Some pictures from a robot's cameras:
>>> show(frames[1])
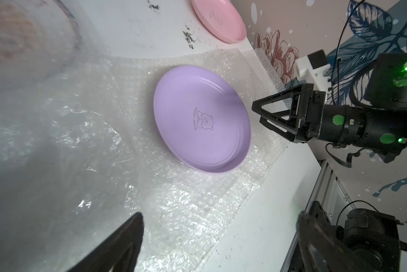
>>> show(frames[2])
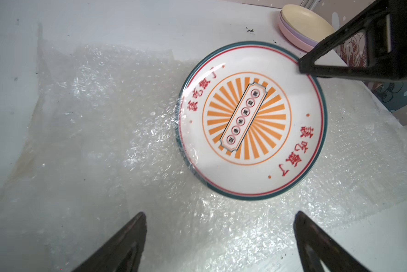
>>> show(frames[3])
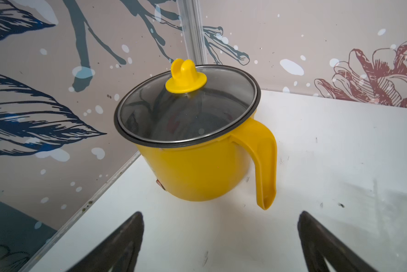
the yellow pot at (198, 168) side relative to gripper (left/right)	left
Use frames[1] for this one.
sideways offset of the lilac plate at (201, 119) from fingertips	left by 3 cm
